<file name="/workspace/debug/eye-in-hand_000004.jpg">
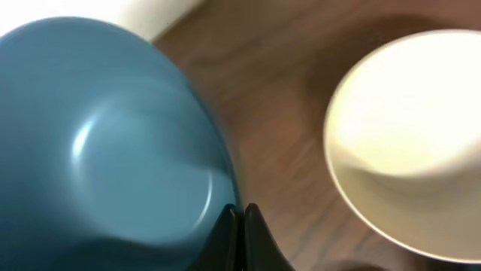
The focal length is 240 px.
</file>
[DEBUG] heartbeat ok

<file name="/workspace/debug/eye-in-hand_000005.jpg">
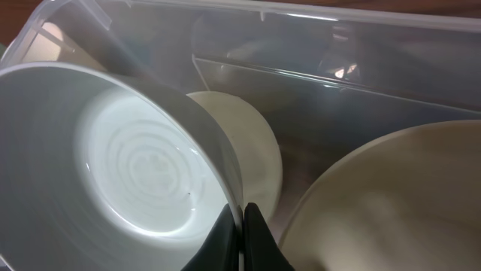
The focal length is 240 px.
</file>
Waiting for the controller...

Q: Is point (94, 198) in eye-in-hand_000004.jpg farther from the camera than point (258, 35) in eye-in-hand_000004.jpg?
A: nope
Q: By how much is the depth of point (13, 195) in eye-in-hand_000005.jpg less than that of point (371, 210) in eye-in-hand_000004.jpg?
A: 58 mm
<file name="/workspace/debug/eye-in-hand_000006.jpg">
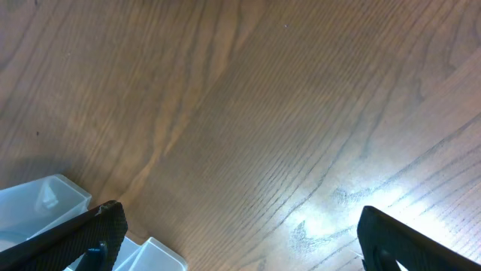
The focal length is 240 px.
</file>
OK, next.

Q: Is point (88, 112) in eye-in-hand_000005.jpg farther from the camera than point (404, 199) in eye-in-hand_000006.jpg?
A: nope
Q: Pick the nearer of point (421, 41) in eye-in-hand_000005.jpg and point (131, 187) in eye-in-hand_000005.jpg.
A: point (131, 187) in eye-in-hand_000005.jpg
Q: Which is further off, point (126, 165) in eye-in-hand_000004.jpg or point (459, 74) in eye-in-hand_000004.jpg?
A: point (459, 74) in eye-in-hand_000004.jpg
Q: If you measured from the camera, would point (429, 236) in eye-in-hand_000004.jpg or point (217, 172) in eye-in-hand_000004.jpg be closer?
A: point (217, 172) in eye-in-hand_000004.jpg
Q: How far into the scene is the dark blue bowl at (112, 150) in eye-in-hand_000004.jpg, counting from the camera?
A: about 154 mm
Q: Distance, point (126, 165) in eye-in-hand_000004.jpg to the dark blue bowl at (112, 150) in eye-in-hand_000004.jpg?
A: about 12 mm
